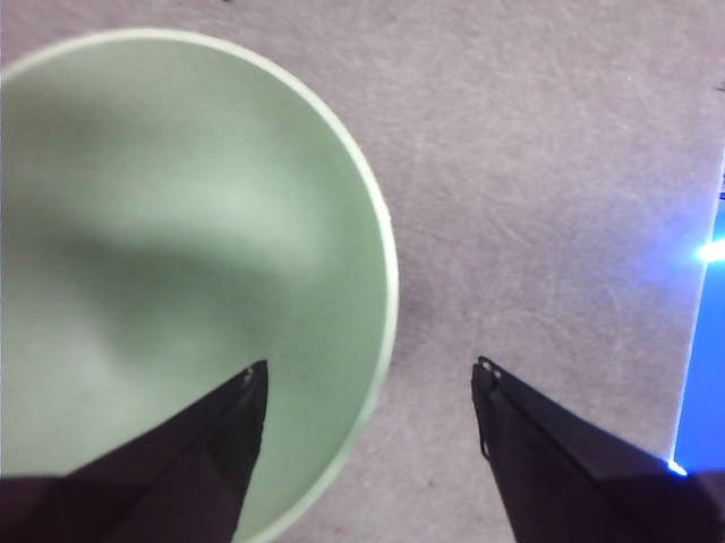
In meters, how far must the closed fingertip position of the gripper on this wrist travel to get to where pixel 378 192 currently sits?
0.052

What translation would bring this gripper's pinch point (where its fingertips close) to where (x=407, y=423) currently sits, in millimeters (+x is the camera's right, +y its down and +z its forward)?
(18, 48, 122)

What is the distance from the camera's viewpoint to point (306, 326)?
22.2 centimetres

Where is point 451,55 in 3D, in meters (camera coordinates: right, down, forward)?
(0.041, -0.110, 0.262)

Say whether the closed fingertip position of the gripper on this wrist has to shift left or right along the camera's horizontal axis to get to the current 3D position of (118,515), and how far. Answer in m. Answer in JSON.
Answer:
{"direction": "left", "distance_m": 0.033}

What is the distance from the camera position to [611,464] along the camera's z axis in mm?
81

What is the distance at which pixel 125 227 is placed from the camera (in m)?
0.219

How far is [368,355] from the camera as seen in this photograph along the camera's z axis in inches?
6.30

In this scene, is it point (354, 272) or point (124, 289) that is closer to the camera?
point (354, 272)

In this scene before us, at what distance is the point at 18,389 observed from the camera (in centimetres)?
19.2

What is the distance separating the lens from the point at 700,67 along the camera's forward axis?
25.6 centimetres

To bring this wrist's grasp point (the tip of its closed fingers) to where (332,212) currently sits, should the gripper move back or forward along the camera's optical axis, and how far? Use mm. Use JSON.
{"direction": "forward", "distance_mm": 53}

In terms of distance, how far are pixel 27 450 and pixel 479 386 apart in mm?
162

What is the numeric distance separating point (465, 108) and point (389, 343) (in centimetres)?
15.8

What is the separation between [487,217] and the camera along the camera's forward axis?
25.7 centimetres

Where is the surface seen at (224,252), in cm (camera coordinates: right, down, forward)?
(-6.7, -0.9, 23.7)

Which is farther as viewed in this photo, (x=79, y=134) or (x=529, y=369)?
(x=529, y=369)

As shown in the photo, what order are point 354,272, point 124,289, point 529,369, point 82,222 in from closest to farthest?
1. point 354,272
2. point 82,222
3. point 124,289
4. point 529,369

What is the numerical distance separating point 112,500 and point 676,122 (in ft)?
0.929

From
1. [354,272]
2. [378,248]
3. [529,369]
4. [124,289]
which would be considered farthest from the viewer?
[529,369]

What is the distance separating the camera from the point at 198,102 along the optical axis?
181mm

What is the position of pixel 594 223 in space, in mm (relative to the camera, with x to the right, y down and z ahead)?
(110, -24, 254)

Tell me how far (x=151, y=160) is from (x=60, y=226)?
0.044m

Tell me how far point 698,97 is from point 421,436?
8.52 inches

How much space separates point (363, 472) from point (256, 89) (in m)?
0.184

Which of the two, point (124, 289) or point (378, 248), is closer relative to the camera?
point (378, 248)

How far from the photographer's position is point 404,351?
256 mm
